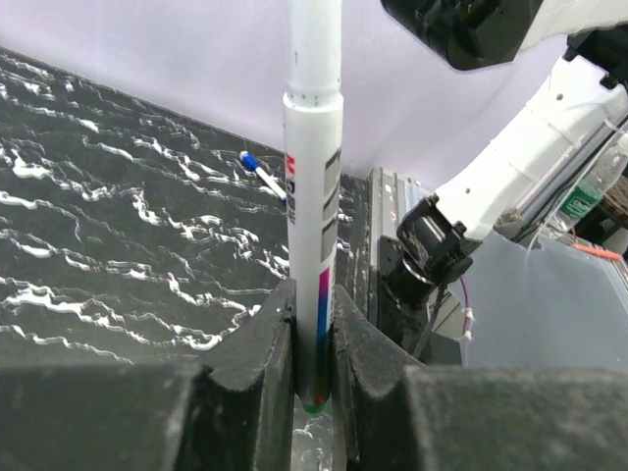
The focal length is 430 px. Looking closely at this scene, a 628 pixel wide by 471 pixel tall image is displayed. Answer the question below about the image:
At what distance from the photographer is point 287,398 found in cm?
10.1

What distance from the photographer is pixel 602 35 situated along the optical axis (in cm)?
36.5

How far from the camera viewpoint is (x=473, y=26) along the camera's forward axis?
0.677 ft

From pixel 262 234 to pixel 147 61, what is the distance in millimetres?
373

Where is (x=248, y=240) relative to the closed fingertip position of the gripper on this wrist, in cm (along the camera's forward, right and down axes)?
(40.0, -8.3, -1.2)

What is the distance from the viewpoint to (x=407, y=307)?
1.794ft

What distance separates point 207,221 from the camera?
547 millimetres

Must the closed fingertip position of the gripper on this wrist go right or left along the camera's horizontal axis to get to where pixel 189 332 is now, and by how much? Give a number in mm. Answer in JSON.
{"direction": "left", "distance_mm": 125}

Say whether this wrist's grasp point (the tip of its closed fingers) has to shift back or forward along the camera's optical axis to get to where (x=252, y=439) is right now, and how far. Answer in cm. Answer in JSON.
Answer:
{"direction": "back", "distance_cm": 9.5}

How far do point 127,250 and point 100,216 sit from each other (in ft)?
0.20

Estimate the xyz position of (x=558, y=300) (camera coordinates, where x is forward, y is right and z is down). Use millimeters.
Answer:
(703, 412, 110)

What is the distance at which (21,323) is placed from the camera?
37.7 cm

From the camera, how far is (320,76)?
0.07 metres

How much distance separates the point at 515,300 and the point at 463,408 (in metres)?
0.70

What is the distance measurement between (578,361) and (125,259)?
635 mm

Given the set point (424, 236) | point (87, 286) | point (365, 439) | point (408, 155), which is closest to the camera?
point (365, 439)

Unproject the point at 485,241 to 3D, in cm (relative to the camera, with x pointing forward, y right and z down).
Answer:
(75.0, 30.5, 1.1)

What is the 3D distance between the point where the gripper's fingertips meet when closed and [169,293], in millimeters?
343

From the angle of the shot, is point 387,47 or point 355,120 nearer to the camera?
point 387,47

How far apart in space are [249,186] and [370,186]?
230 millimetres

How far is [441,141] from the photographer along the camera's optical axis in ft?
2.46

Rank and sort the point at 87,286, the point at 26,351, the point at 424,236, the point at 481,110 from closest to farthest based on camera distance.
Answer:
the point at 26,351, the point at 87,286, the point at 424,236, the point at 481,110

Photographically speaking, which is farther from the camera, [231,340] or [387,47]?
[387,47]

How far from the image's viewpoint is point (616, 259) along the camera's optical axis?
87.4 centimetres

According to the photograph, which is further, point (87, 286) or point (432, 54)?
point (432, 54)

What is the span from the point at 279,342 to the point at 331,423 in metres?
0.36

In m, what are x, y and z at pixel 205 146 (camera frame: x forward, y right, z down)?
(0.656, -0.167, -0.137)
